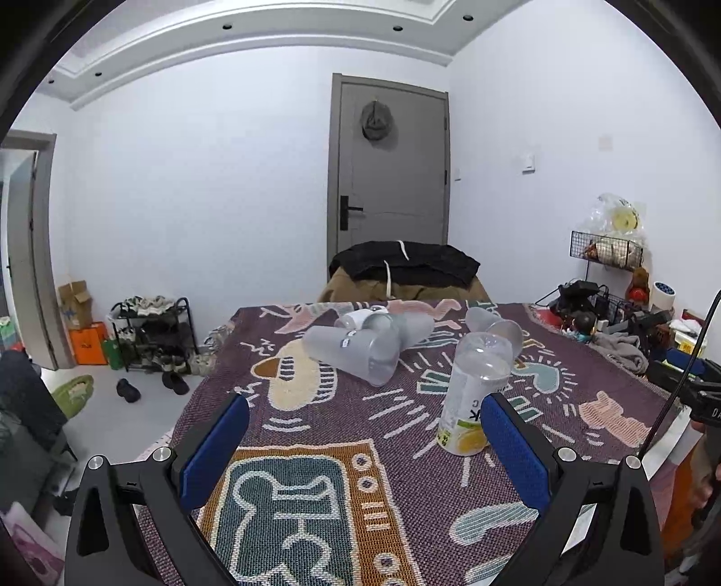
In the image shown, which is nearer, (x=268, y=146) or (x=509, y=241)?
(x=509, y=241)

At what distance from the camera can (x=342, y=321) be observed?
0.519 metres

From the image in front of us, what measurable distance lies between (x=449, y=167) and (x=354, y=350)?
1946mm

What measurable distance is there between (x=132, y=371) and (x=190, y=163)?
5.202ft

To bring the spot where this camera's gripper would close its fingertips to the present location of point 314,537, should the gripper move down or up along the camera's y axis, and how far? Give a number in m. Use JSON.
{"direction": "down", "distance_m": 0.155}

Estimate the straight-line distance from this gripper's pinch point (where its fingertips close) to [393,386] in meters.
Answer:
0.295

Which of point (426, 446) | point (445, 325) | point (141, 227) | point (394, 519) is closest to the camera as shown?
point (394, 519)

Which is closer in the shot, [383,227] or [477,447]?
[477,447]

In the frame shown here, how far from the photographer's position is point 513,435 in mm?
79

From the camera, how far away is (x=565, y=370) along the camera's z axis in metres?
0.429

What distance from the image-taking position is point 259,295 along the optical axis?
1.850m

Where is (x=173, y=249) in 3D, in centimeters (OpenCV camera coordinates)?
(-133.1, -45.0, 158.4)

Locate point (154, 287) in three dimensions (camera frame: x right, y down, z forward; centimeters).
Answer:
(-154.5, -19.1, 162.4)

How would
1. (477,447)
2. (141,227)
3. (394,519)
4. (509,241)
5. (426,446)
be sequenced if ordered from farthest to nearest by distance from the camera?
1. (141,227)
2. (509,241)
3. (426,446)
4. (477,447)
5. (394,519)

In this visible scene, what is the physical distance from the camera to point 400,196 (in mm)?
1828

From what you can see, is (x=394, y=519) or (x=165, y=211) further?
(x=165, y=211)

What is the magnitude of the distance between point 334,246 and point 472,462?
1.730m

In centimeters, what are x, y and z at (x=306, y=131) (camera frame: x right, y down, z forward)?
(-37.8, -121.4, 154.6)

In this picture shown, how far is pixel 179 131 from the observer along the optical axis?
1305 millimetres

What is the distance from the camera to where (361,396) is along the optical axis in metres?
0.385

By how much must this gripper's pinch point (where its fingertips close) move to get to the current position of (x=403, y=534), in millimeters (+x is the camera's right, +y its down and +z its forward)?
(35, 155, 50)

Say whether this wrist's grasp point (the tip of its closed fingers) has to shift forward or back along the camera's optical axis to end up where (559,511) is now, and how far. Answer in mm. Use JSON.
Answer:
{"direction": "back", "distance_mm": 89}

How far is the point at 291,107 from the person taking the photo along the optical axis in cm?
145.8

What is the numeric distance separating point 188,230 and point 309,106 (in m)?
1.192

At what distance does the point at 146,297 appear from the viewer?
5.198ft

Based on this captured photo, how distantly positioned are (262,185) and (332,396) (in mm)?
1678

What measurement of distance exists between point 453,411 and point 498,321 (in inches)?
9.83
